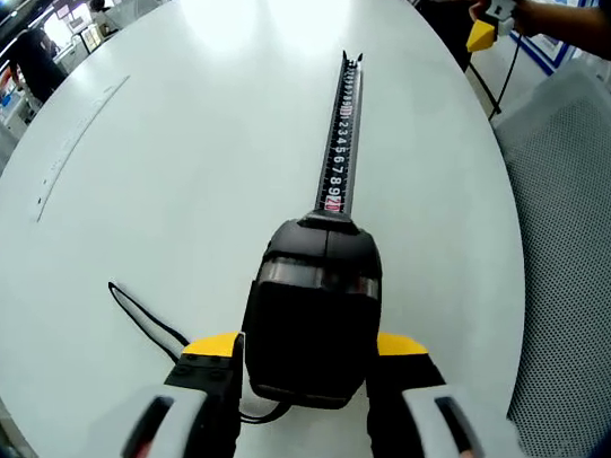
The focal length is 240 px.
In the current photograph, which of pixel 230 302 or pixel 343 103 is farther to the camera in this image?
pixel 343 103

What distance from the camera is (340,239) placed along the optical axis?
77 mm

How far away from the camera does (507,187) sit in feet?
0.59

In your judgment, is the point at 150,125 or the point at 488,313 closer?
the point at 488,313

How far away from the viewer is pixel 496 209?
170mm

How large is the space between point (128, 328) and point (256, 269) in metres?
0.12

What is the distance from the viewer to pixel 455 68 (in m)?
0.27

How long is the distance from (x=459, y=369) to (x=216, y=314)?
0.17m

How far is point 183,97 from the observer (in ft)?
0.73

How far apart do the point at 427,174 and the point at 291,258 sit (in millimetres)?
164

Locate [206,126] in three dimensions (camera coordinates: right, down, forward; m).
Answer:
(-0.097, -0.098, 0.201)

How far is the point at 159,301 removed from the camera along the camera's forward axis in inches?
5.53

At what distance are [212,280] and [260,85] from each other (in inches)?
8.17

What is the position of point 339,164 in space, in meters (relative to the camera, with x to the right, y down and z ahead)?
(0.025, -0.049, 0.172)

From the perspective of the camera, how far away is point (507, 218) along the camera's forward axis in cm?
16.6

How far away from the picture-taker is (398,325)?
0.14 metres

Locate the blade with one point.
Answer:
[340,138]

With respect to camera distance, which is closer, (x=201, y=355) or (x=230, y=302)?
(x=201, y=355)
